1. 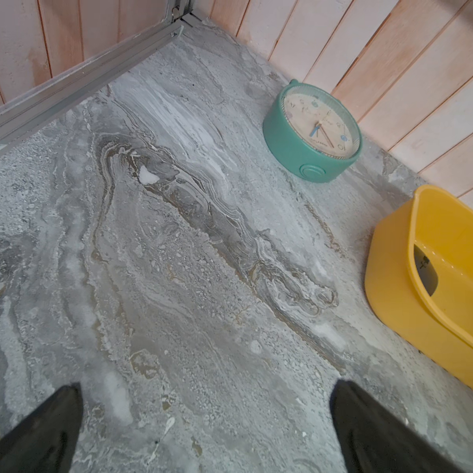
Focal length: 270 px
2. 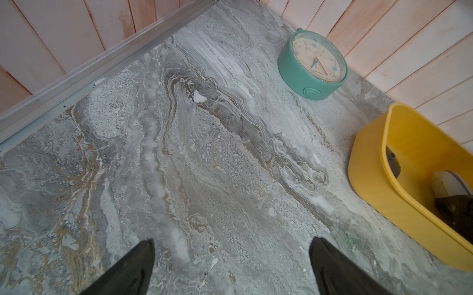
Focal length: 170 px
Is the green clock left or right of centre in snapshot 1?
Right.

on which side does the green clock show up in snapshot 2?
Right.

